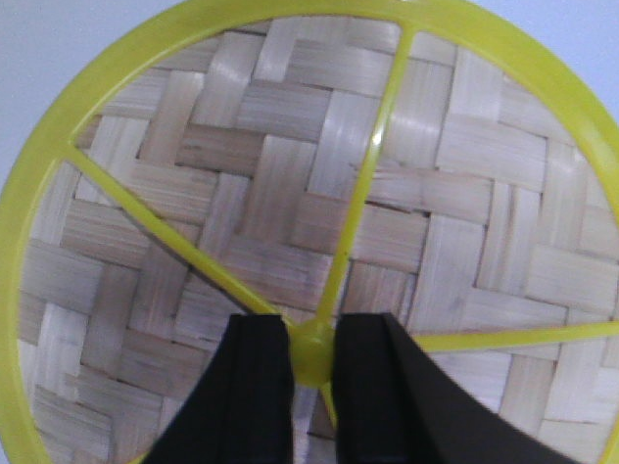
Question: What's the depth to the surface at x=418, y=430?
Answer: That's 77 millimetres.

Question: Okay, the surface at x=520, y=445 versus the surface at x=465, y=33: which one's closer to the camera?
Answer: The surface at x=520, y=445 is nearer the lens.

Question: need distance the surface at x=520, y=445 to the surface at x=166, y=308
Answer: Best guess: 94 millimetres.

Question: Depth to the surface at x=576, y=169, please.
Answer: The surface at x=576, y=169 sits about 138 millimetres away.

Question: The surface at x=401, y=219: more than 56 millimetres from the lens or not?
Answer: Yes.

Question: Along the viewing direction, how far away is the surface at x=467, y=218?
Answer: The depth is 132 millimetres.

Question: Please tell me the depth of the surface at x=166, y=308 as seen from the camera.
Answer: The depth is 133 millimetres.

